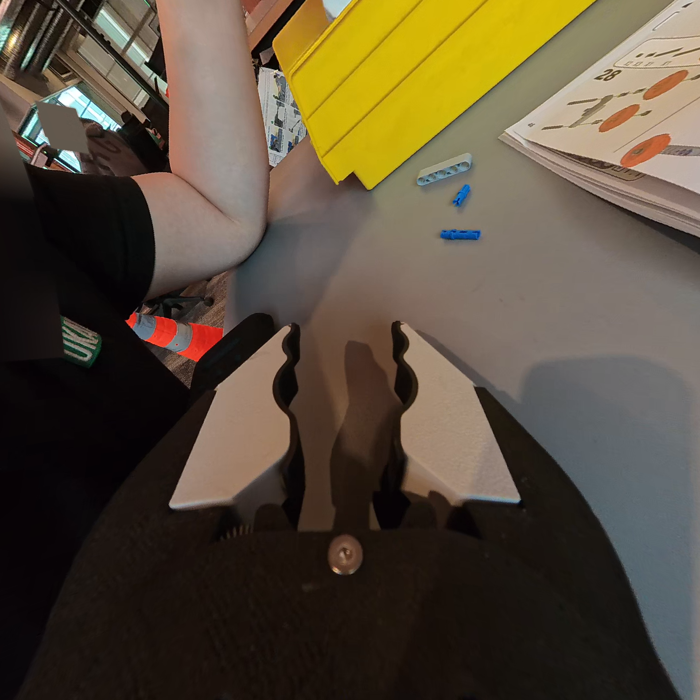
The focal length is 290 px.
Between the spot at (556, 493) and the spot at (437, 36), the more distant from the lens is the spot at (437, 36).
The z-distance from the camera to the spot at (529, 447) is 73 mm.
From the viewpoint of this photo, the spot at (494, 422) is 81 mm away.
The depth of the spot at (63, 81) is 4892 mm.
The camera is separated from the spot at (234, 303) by 334 mm.
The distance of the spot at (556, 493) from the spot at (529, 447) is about 12 mm.
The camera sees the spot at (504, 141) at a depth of 194 mm.
